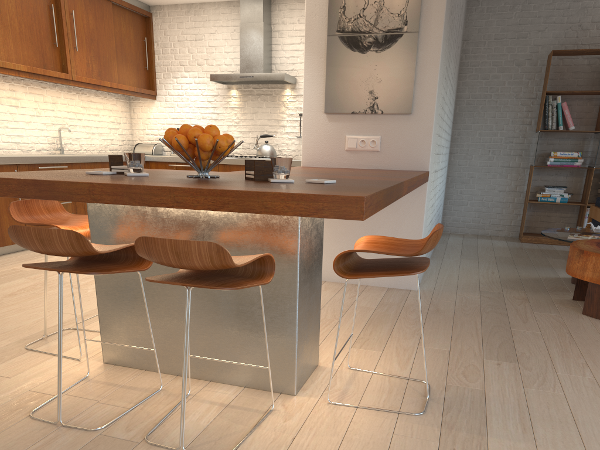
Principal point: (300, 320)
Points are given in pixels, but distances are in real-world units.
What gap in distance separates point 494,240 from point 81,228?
5415 mm

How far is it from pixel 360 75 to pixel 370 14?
39 cm

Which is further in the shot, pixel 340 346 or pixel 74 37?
pixel 74 37

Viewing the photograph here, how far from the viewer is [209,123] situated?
277 inches

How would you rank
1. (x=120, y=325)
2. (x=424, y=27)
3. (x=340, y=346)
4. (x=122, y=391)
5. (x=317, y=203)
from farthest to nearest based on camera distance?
(x=424, y=27)
(x=340, y=346)
(x=120, y=325)
(x=122, y=391)
(x=317, y=203)

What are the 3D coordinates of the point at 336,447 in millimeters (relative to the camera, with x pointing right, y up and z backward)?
(134, -474, -1896)

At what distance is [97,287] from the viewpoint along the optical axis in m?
2.45

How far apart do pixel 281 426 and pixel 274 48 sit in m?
5.91

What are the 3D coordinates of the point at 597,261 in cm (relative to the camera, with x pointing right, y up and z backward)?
(197, 39, -339)

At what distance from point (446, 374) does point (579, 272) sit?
166 cm

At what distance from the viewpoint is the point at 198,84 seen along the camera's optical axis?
6929 mm

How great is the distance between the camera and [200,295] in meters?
2.28

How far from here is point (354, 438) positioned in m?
1.96

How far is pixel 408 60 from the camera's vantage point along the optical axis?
142 inches

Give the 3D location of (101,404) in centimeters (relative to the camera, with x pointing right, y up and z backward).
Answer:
(-84, -36, -217)

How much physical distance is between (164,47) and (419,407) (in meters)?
6.65

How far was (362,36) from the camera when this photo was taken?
3643mm

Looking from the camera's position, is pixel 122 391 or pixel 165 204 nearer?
pixel 165 204

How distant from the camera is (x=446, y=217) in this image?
7.02 m

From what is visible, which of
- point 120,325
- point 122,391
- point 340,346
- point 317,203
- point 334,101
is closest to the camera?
point 317,203

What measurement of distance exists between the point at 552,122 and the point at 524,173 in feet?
2.30

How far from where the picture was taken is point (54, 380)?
2.37 meters

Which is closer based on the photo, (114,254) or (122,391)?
(114,254)
